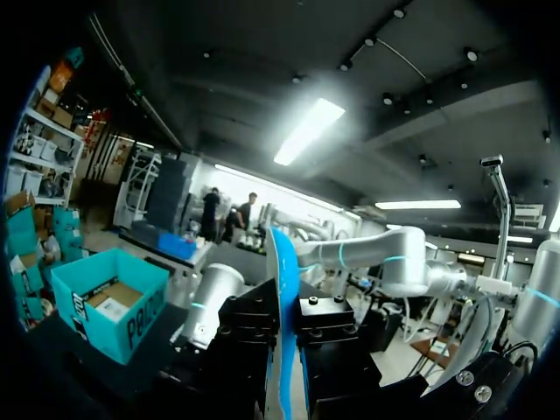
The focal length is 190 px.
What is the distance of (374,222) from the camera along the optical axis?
16.987 feet

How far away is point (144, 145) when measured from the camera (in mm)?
3586

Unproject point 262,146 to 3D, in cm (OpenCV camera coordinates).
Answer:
(-51.1, -151.9, 389.8)

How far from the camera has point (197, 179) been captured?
4.650 metres

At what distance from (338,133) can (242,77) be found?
5.651 feet

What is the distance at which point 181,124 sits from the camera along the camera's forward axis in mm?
3160

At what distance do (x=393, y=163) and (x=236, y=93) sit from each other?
2.817 m

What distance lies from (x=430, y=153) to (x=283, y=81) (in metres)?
2.517

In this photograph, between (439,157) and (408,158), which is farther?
(408,158)

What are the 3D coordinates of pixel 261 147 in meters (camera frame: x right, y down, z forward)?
(-0.536, -1.514, 3.939)

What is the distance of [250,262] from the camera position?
6.700ft

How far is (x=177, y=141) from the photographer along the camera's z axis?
3.813 meters

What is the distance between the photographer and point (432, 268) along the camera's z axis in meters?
0.389

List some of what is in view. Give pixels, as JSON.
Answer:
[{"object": "shoebox", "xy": [109, 302]}, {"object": "insole", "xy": [284, 290]}]

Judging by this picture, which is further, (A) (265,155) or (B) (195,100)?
(A) (265,155)

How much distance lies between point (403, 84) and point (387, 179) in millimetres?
2419

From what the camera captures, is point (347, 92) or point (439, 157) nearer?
point (347, 92)

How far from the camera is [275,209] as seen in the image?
154.6 centimetres
